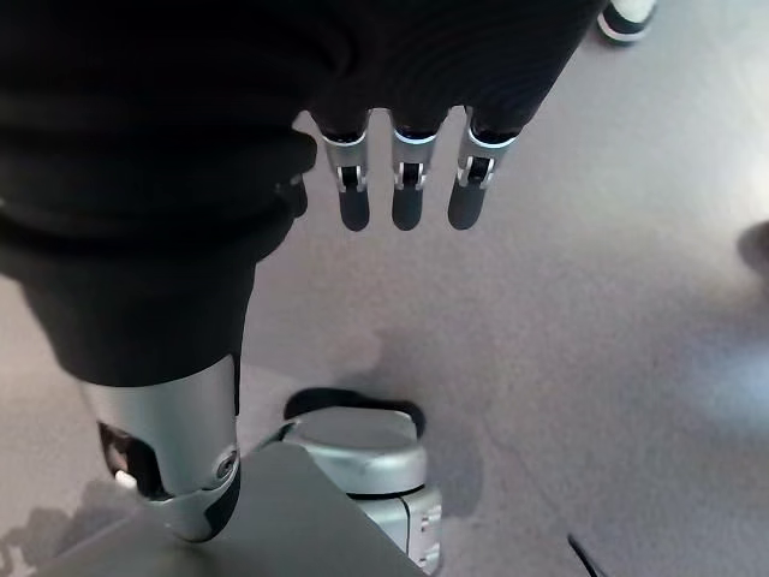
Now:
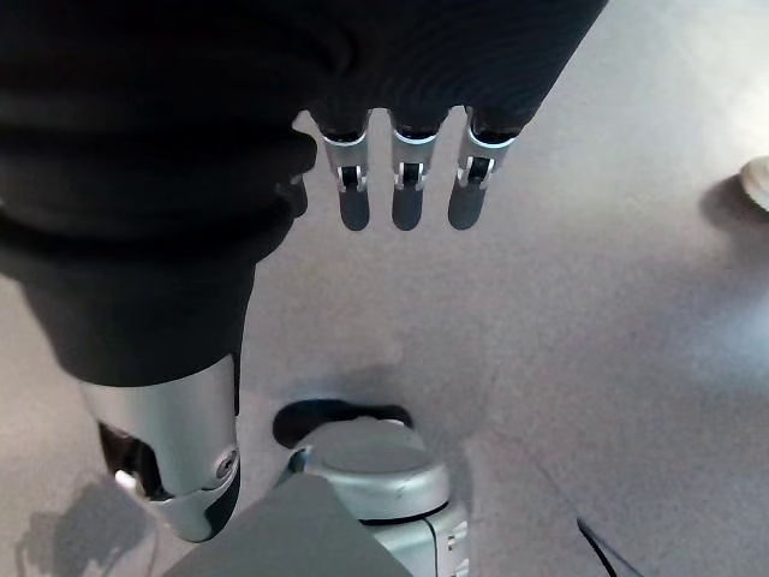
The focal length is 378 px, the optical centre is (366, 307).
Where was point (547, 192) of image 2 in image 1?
[588, 208]
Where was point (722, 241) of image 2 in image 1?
[755, 282]
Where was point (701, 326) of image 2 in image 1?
[722, 363]
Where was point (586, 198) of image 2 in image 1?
[627, 220]
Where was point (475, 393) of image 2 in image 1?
[490, 399]
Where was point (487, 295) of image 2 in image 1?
[514, 303]
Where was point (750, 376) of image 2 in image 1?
[763, 420]
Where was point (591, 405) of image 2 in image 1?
[604, 427]
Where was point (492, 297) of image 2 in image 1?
[519, 306]
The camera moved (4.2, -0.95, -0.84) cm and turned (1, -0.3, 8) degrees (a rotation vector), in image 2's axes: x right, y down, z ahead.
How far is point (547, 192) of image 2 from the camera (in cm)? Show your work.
In image 1: (588, 208)
Lens distortion: small
Corrected for the turn = (588, 208) rotated by (-1, 0.3, -8) degrees = (574, 185)
Parallax in x = 574 - 547 = 27 px
Pixels from centre = 574 - 366 = 208 px
Depth = (focal length * move right - pixels from centre * move ahead) / parallax = (378 * 4.2 - 208 * (-0.84)) / 27 = (1587.6 - (-174.72)) / 27 = 1762.32 / 27 = 65.3 cm
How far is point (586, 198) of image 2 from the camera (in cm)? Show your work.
In image 1: (627, 220)
Lens distortion: small
Corrected for the turn = (627, 220) rotated by (-1, 0.3, -8) degrees = (614, 191)
Parallax in x = 614 - 586 = 28 px
Pixels from centre = 614 - 366 = 248 px
Depth = (focal length * move right - pixels from centre * move ahead) / parallax = (378 * 4.2 - 248 * (-0.84)) / 28 = (1587.6 - (-208.32)) / 28 = 1795.92 / 28 = 64.1 cm
